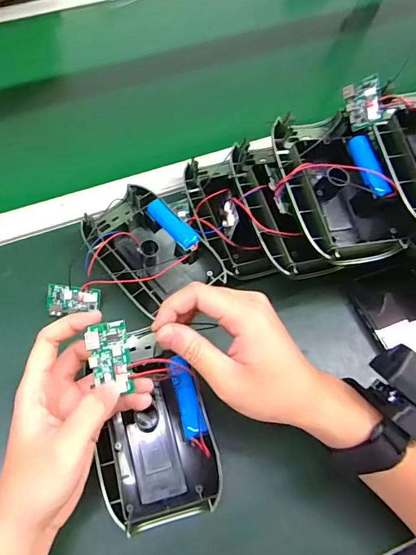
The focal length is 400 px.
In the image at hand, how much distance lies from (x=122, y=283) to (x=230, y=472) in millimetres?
199

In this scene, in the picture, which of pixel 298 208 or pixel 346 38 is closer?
pixel 298 208

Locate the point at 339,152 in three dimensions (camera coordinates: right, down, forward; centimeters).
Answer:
(13.0, -12.8, 42.2)

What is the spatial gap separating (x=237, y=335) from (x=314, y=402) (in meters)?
0.072

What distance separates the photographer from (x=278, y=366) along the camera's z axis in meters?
0.291

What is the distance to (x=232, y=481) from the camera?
0.372 meters

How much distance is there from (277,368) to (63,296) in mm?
231

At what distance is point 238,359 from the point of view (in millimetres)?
293

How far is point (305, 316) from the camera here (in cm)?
44.3

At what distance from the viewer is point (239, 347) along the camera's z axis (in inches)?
11.48

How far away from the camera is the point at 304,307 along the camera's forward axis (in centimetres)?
44.5

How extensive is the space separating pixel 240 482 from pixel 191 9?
1.009 meters

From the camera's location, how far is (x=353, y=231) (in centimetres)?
41.1

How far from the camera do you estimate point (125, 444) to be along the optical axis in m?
0.362

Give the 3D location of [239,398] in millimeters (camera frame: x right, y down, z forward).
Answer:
(20, 84, 293)

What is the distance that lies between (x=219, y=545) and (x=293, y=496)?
0.244 ft

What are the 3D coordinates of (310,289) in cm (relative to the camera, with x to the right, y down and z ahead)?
(10.5, 1.1, 44.7)

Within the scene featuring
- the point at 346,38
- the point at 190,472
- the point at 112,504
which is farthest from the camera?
the point at 346,38

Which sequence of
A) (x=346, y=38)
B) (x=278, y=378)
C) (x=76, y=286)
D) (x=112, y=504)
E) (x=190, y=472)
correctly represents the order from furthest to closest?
(x=346, y=38) → (x=76, y=286) → (x=190, y=472) → (x=112, y=504) → (x=278, y=378)

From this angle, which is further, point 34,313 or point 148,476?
point 34,313

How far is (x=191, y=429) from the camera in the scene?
1.113 ft

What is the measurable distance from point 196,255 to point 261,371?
182 millimetres

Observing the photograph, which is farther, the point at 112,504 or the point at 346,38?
the point at 346,38
